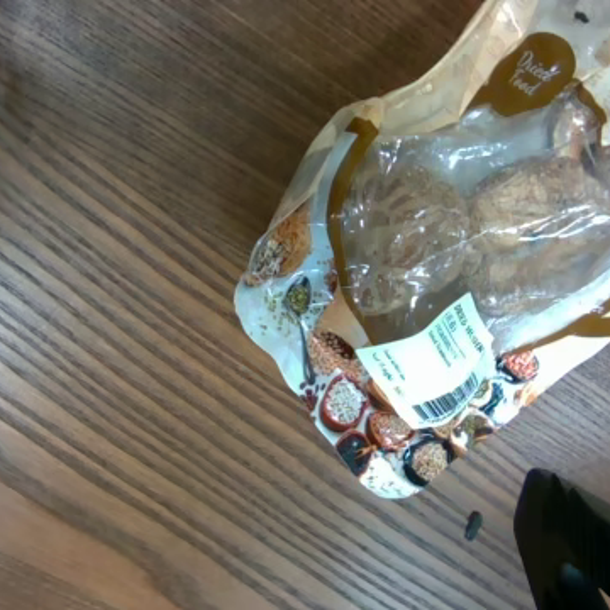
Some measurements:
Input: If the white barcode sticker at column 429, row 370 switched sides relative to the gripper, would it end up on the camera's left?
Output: yes
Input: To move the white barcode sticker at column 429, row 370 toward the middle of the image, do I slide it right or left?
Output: left
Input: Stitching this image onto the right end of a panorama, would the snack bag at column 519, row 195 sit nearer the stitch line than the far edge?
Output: no
